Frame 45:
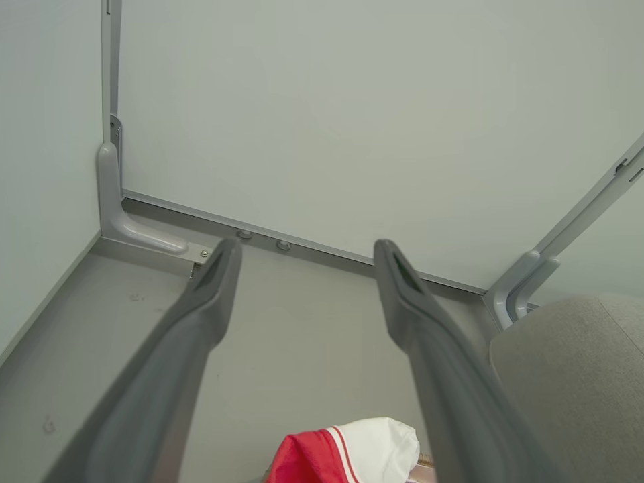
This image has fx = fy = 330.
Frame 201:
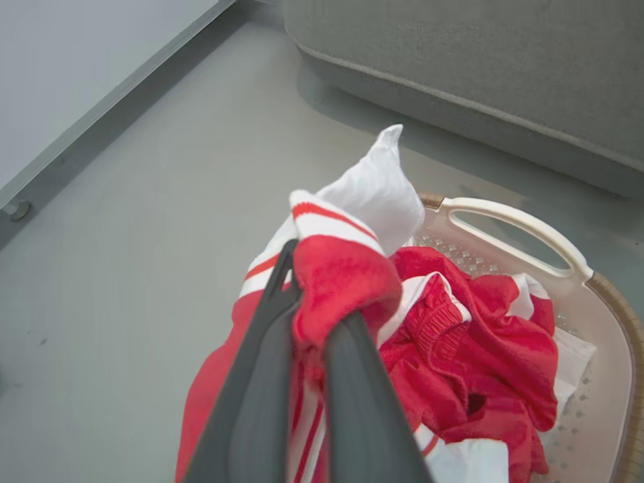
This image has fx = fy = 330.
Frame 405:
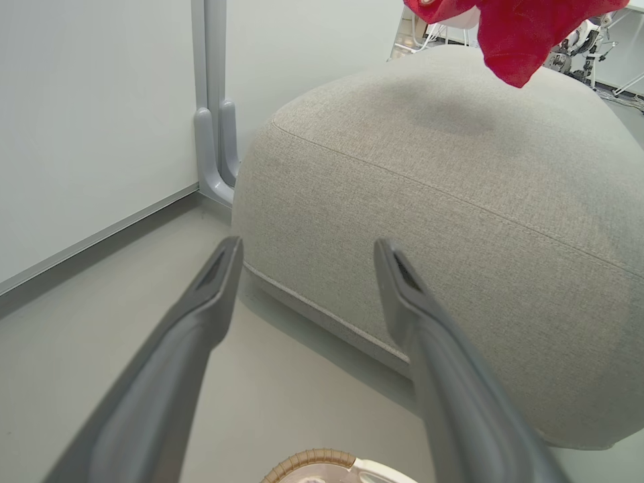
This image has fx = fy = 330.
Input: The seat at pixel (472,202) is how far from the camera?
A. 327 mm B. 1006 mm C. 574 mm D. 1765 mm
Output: A
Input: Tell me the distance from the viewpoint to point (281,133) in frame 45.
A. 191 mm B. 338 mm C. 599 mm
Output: C
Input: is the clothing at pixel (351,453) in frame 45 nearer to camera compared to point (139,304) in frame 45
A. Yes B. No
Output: A
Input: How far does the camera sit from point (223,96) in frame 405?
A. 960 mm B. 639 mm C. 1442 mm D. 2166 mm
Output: B
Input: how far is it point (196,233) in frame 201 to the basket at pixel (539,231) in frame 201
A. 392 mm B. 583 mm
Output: A
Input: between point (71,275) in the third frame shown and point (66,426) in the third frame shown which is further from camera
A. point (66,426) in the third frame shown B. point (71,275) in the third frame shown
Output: B
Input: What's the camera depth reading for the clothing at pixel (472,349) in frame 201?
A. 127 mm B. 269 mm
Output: B
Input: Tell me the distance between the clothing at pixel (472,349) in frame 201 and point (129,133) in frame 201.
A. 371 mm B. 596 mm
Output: B
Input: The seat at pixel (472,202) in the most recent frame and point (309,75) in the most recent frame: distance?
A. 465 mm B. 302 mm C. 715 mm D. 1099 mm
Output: C
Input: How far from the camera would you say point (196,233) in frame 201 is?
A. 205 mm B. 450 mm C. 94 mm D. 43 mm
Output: B
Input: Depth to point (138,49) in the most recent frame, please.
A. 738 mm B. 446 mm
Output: B
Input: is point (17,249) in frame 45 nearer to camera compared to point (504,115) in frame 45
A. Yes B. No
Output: A
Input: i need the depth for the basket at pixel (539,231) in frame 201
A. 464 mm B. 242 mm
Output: B
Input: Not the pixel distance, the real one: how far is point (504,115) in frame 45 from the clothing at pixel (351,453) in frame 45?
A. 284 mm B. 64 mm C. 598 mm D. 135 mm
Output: C
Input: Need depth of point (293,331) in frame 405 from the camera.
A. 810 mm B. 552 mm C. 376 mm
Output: B
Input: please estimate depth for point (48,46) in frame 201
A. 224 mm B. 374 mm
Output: B
